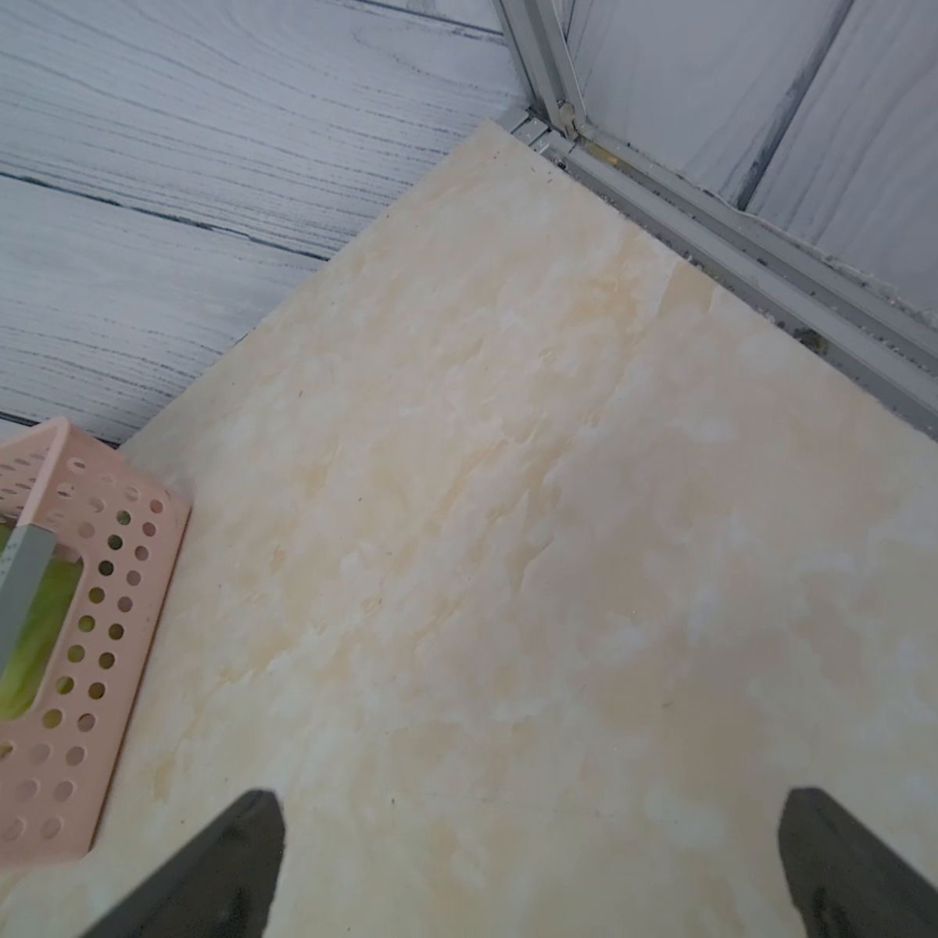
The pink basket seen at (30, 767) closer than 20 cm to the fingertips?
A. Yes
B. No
B. No
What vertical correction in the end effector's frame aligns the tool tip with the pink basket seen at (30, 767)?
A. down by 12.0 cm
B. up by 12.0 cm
A. down by 12.0 cm
